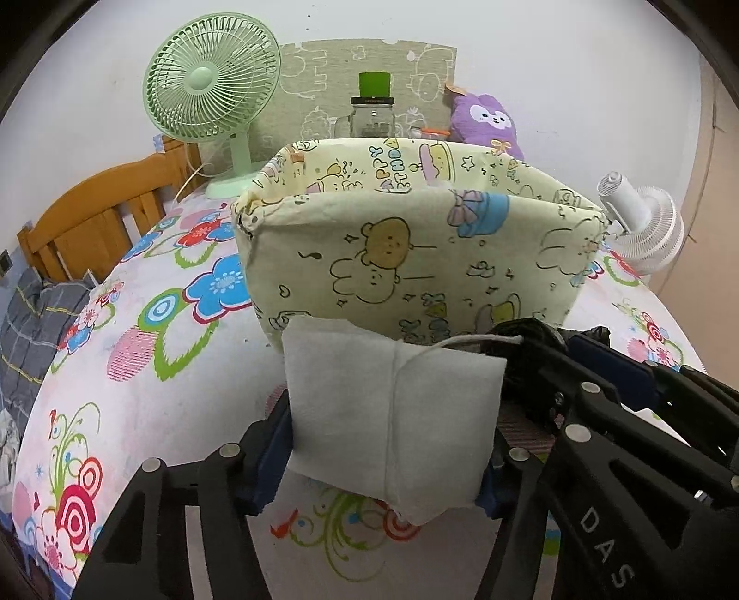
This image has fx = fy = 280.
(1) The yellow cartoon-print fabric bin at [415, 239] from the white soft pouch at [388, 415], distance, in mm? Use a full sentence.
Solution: The direct distance between the yellow cartoon-print fabric bin at [415, 239] and the white soft pouch at [388, 415] works out to 67 millimeters.
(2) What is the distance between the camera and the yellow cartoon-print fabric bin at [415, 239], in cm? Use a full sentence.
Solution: The yellow cartoon-print fabric bin at [415, 239] has a depth from the camera of 10.9 centimeters.
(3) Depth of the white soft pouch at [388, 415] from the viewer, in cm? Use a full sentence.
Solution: The white soft pouch at [388, 415] sits 8.4 centimeters from the camera.
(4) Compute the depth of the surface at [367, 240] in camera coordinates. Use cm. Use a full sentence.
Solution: Measured from the camera, the surface at [367, 240] is 10.6 centimeters away.
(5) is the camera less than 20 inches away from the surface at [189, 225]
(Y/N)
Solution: Y
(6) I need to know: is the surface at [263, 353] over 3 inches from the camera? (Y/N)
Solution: Y
